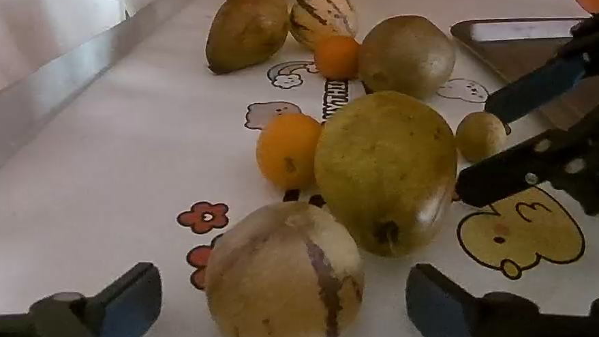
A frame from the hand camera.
Okay, the large green-yellow fruit seen at column 386, row 154 versus the striped melon seen at column 321, row 13: which one's closer to the camera?
(A) the striped melon (B) the large green-yellow fruit
(B)

Can I get the width of the large green-yellow fruit seen at column 386, row 154?
(A) 3.5 centimetres (B) 7.3 centimetres (C) 5.0 centimetres
(C)

For this image, determine the depth of the brown oval fruit seen at column 284, row 271.
(A) 42.7 centimetres (B) 77.5 centimetres (C) 13.0 centimetres (D) 23.6 centimetres
(C)

